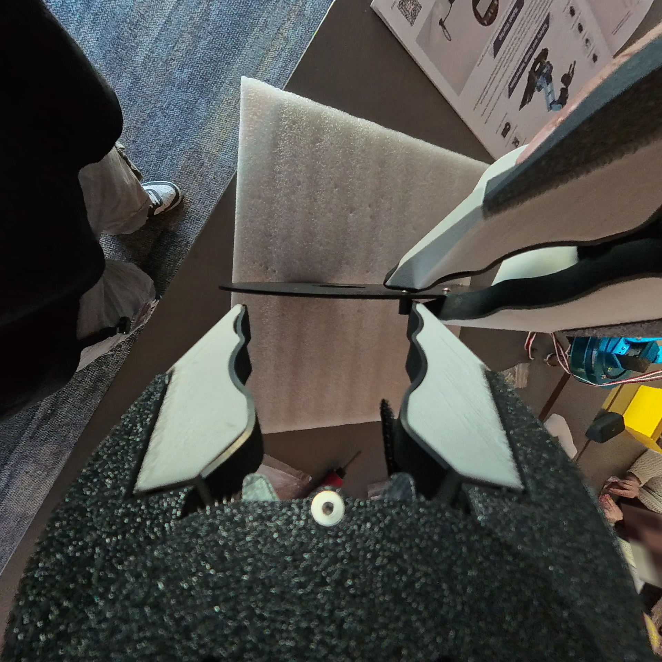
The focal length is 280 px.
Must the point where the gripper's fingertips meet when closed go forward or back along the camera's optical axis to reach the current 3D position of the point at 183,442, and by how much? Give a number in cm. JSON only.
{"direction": "back", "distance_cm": 8.5}

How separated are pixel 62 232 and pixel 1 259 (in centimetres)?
7.0

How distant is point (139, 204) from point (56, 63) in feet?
1.361

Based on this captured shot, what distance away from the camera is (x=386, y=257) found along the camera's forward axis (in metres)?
0.297

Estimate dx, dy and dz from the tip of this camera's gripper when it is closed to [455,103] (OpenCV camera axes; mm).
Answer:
(132, -223, 139)

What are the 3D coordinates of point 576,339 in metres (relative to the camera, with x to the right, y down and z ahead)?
(0.341, 0.011, 0.386)

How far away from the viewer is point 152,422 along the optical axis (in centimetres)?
7.2

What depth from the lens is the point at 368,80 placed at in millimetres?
255

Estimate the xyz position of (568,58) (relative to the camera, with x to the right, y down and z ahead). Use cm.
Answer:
(28.1, -32.2, 32.9)

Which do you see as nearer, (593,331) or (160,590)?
(160,590)

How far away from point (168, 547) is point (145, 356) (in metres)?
0.231

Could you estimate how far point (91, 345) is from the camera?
0.389 meters

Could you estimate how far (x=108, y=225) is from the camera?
462 mm

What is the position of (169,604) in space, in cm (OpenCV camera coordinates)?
(-2.4, 4.0, 4.1)

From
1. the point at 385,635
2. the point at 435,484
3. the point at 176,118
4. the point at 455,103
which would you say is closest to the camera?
the point at 385,635

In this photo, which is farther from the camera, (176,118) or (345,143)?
(176,118)

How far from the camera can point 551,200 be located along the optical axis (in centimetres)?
7.9

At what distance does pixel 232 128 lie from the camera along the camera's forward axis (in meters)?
1.111

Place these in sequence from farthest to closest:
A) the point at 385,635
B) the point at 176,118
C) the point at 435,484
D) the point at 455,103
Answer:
the point at 176,118
the point at 455,103
the point at 435,484
the point at 385,635

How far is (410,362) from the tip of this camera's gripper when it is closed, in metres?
0.060

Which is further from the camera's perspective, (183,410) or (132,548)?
(183,410)

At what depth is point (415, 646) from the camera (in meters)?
0.037

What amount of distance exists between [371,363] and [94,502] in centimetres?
28.1

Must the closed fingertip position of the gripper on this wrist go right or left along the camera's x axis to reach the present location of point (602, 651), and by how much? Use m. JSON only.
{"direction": "right", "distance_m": 0.039}

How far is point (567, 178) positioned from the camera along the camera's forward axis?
0.240ft

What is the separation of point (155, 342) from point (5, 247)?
0.410 ft

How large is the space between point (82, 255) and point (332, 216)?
27.6 cm
